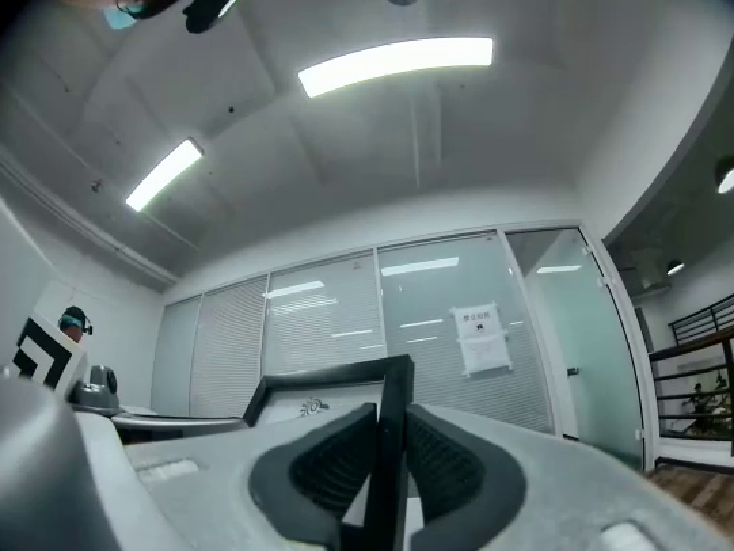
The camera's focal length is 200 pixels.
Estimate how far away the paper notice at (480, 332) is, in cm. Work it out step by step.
Physical size: about 48.6 cm
Endpoints: (476, 305), (487, 370)
Size in the image = sqrt((487 - 476)^2 + (370 - 305)^2) = 66 px
Depth = focal length * physical size / size in the image = 200 * 48.6 / 66 = 147.3 cm
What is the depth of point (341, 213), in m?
2.125
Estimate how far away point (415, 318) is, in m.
1.570
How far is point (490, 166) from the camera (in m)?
2.076
